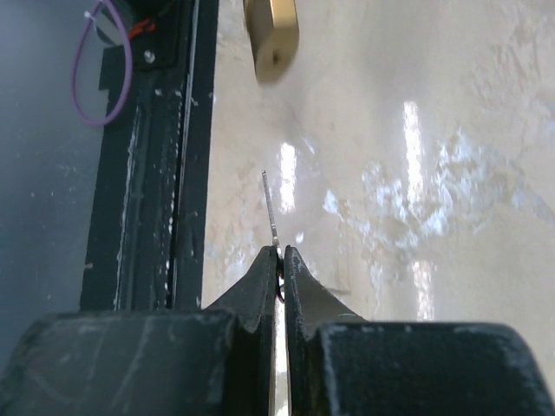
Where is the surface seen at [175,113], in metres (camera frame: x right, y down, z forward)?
(-0.134, -0.123, 0.420)

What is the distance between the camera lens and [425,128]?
341mm

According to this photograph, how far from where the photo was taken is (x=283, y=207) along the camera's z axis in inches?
14.24

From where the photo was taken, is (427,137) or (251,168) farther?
(251,168)

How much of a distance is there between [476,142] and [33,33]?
2.076 ft

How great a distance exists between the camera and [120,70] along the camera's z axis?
1.475 ft

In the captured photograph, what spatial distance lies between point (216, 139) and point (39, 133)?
269 millimetres

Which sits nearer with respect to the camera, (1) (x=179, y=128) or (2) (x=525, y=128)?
(2) (x=525, y=128)

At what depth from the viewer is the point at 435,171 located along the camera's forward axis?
1.080 ft

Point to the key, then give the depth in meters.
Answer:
[270,212], 0.361 meters

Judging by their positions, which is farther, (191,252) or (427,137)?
(191,252)

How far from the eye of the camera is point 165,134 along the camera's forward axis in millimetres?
417

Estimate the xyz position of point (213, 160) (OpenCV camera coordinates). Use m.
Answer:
(-0.082, -0.061, 0.395)

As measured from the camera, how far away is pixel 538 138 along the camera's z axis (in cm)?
31.2

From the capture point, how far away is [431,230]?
0.32 metres

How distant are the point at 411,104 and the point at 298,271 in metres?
0.30

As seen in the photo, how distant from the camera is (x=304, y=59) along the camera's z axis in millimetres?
393

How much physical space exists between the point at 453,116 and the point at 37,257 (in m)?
0.51
